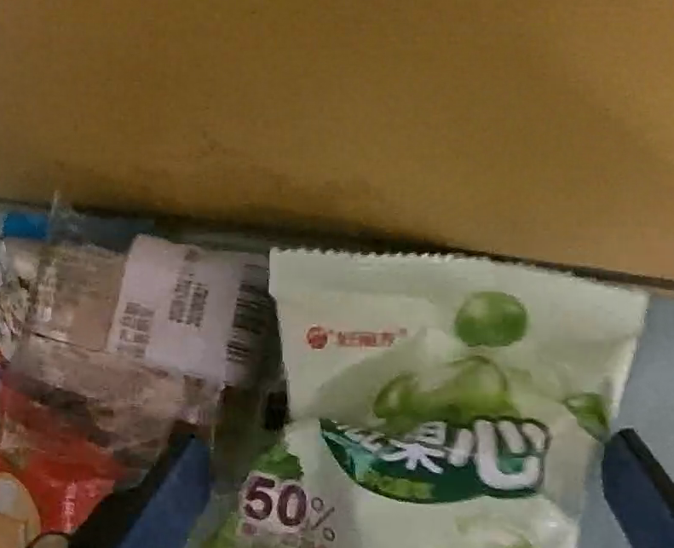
How far apart, point to point, are the red packet at 48,479 and pixel 362,348 (mm)? Roughly is fine. Don't use digits.
one hundred four millimetres
Which of the red packet at 48,479 and the green candy bag at 440,462 is the camera farther from?
the red packet
Depth order question: does pixel 187,493 come after pixel 182,66 going away from the camera? Answer yes or no.
yes
Kindly provide the distance between the green candy bag at 440,462 and pixel 57,435. In mm, please. Roughly is fine. Don't use digits.
one hundred eight millimetres
